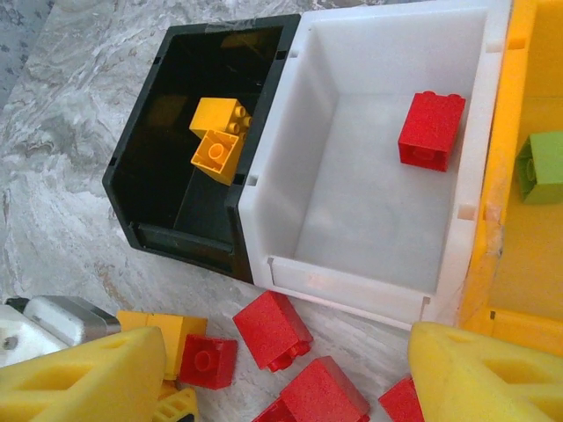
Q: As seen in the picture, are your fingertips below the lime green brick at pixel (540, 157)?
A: yes
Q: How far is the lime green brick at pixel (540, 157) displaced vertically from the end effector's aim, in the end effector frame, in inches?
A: up: 0.7
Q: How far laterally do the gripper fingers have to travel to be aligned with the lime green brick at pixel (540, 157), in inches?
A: right: 5.5
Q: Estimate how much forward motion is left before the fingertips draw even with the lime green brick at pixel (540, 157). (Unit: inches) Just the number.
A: 4.4
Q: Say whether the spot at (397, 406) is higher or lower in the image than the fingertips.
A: lower
